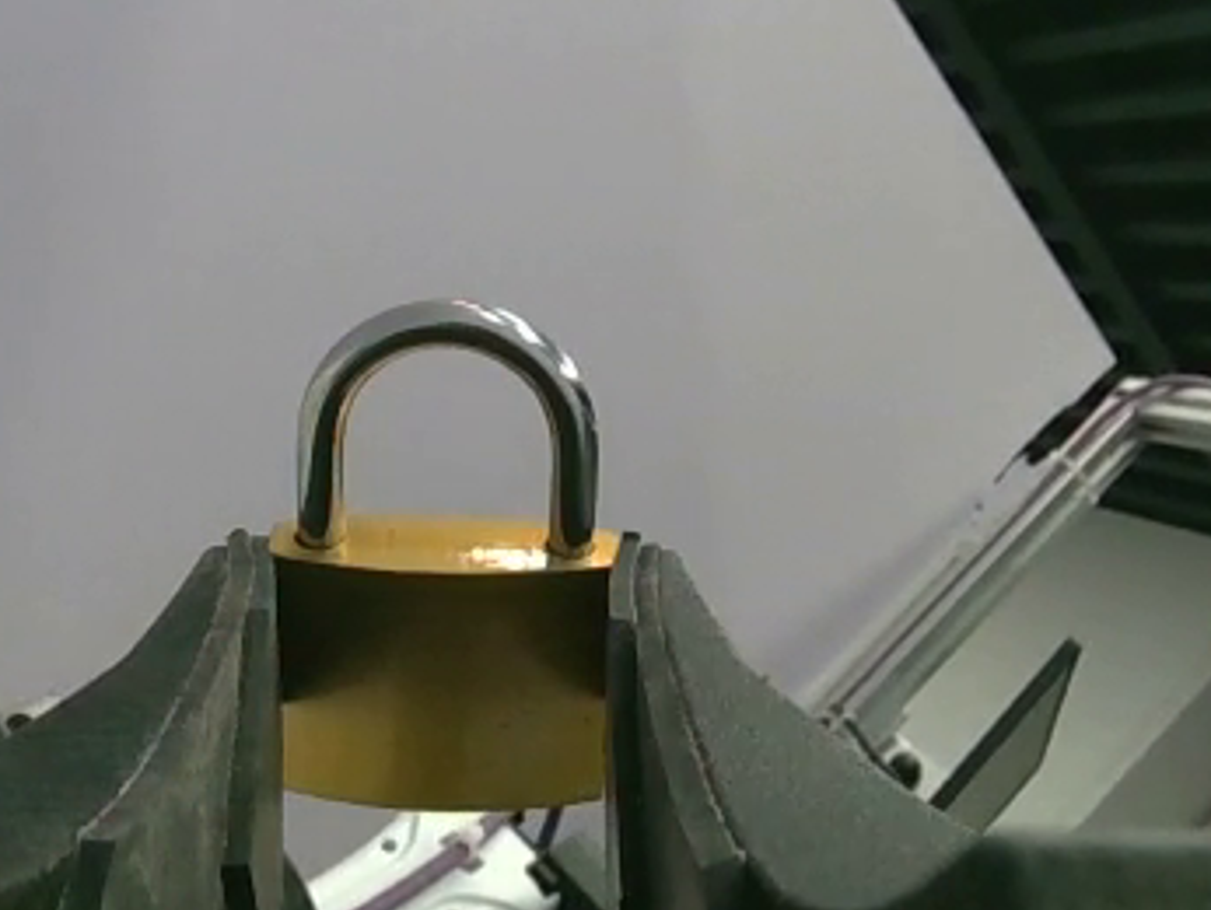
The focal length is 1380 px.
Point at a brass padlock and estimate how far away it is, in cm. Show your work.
Position in the image: (442, 635)
Opposite edges: (444, 302), (444, 806)
Apparent size = 806 - 302 = 504 px
Physical size ≈ 5.2 cm
Depth = focal length * physical size / apparent size = 1380 * 5.2 / 504 = 14.2 cm
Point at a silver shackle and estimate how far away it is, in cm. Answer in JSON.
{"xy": [474, 327], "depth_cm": 13.2}
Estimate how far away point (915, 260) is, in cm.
93.6
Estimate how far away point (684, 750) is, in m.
0.09
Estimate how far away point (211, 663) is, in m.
0.10
